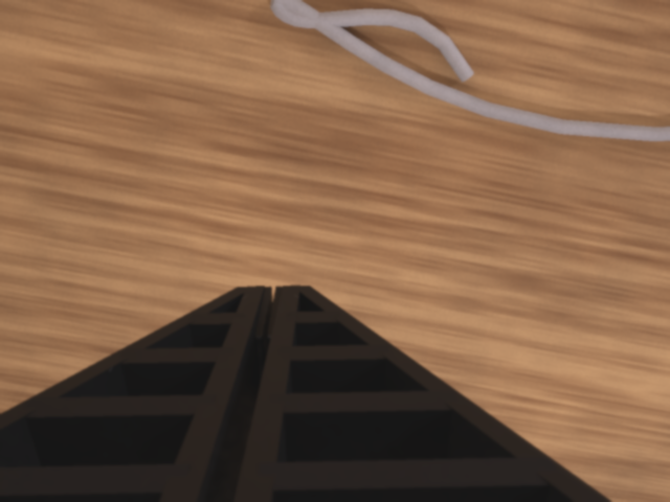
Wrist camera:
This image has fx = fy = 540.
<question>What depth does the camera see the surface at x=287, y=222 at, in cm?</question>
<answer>21.8 cm</answer>
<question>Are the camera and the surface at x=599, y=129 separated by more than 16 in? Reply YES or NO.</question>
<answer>NO</answer>
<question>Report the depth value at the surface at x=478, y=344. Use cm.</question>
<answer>24.0 cm</answer>
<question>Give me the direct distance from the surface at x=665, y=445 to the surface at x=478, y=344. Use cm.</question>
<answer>11.1 cm</answer>
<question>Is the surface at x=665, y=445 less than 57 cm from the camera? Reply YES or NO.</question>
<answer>YES</answer>
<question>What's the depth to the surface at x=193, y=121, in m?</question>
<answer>0.202 m</answer>
